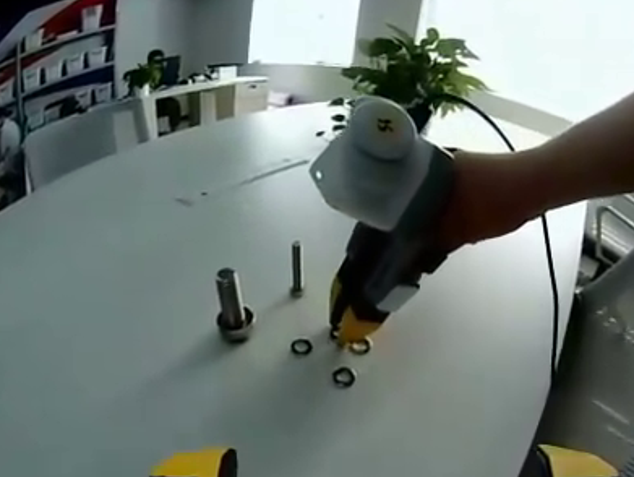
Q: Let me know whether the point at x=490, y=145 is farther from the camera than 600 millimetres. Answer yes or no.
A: Yes.
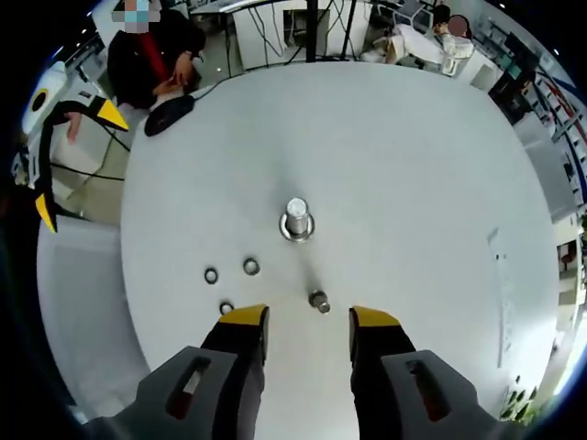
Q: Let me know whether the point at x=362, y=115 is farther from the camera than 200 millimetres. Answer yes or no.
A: Yes.
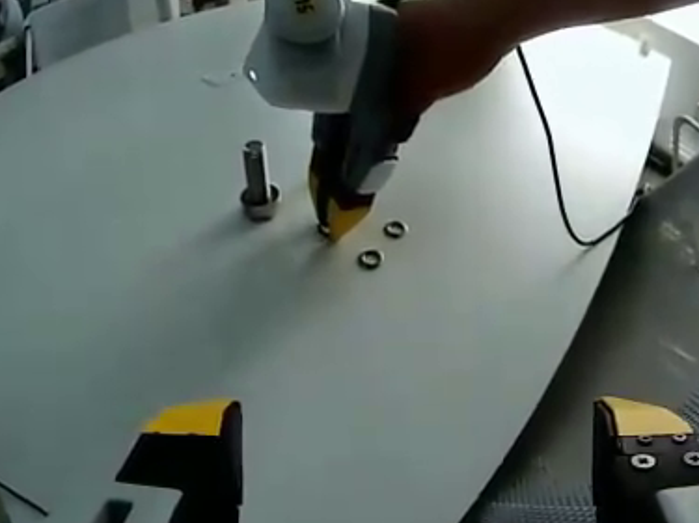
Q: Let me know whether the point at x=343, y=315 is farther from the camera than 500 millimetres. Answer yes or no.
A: No.
